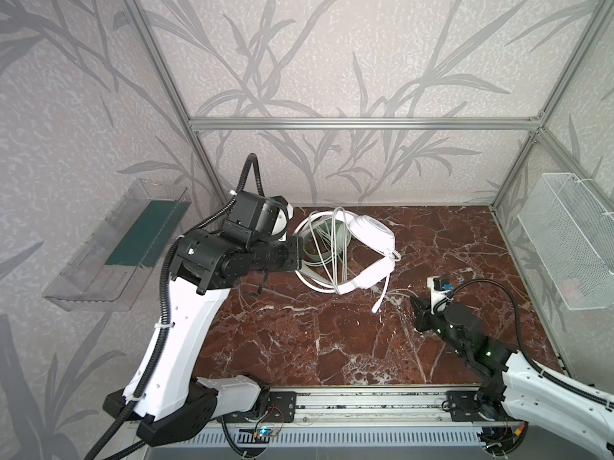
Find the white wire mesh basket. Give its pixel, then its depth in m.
(599, 273), 0.625 m
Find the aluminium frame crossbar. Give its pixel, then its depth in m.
(512, 123), 0.965 m
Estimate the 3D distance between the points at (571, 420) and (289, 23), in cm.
110.9
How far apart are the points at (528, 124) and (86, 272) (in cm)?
131.1
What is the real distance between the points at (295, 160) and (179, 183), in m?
0.41
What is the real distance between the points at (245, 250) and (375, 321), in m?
0.61
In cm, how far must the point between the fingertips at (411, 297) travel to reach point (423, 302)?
7.4
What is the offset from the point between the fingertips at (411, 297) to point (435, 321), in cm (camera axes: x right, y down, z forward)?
3.5, 3.2, -11.2
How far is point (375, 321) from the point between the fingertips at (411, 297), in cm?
16.8
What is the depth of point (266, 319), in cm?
91.1
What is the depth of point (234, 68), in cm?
84.6
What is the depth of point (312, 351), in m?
0.85
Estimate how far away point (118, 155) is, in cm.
69.9
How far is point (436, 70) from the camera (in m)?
0.86
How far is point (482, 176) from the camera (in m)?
1.18
